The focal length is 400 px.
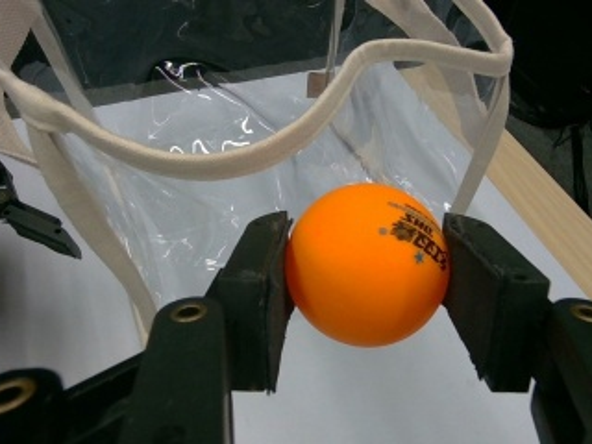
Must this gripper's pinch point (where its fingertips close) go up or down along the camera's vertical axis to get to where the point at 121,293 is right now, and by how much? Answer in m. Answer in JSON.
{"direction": "down", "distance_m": 0.047}

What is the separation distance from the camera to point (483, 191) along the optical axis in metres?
0.395

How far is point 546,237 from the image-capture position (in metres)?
0.388

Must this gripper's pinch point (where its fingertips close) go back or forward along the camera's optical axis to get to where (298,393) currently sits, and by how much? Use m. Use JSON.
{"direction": "forward", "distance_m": 0.166}

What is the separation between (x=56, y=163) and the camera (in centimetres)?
13.4

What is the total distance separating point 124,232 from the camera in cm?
33.7

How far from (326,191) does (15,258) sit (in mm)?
257

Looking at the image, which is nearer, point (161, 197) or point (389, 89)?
point (161, 197)

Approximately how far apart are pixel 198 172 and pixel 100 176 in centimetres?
29.5

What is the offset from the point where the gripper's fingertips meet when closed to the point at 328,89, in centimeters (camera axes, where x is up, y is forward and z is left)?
(5.5, 3.7, 0.7)

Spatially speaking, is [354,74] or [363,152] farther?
[363,152]

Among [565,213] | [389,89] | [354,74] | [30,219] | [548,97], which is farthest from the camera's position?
[548,97]

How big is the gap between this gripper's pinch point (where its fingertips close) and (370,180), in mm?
293

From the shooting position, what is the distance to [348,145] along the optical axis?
16.50 inches

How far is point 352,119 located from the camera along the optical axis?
43.7 cm

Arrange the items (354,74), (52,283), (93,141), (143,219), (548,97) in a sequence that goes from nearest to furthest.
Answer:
(93,141) → (354,74) → (52,283) → (143,219) → (548,97)

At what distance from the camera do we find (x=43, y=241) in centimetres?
23.7

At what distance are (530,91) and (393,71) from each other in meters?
1.254

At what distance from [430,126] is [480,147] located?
24.9 centimetres

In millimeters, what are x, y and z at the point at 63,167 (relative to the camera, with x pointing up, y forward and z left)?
(18, 136, 74)

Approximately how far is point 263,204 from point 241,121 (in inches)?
4.05

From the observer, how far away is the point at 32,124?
4.91 inches

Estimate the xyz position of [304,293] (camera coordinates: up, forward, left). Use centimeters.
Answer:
(-1.6, 9.0, -0.2)

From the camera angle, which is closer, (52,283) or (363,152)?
(52,283)

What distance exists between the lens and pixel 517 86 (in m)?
1.477

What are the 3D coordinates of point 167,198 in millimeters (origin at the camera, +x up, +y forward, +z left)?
(20, 365, 112)

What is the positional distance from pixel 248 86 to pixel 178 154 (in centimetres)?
36.4
